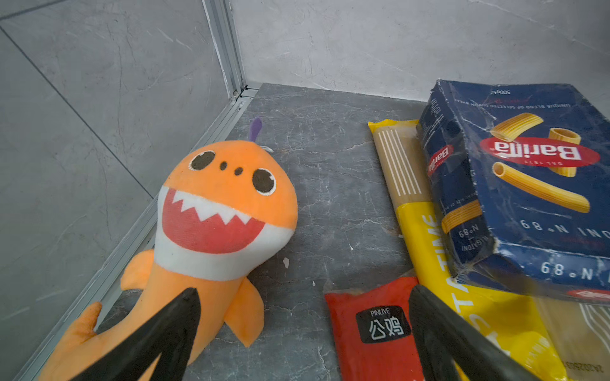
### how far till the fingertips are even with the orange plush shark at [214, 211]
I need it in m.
For the fingertips to be even with the orange plush shark at [214, 211], the arm must advance 0.070 m.

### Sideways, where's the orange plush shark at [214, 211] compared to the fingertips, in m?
Seen from the wrist camera, the orange plush shark at [214, 211] is offset from the fingertips by 0.065 m to the left.

